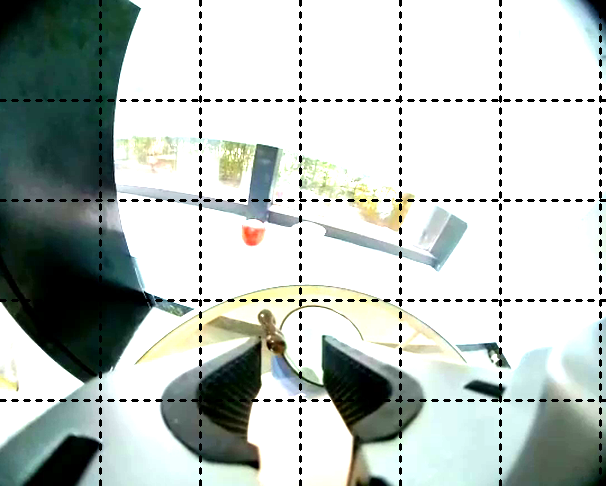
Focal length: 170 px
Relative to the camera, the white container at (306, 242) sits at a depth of 0.488 m.
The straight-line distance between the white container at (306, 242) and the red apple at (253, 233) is 0.156 m.
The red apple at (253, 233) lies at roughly 0.483 m from the camera.
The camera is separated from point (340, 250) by 0.641 m.
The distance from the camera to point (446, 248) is 0.709 m.
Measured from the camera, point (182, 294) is 0.492 m away.
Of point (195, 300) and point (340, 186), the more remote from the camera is point (340, 186).
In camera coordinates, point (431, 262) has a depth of 0.768 m.
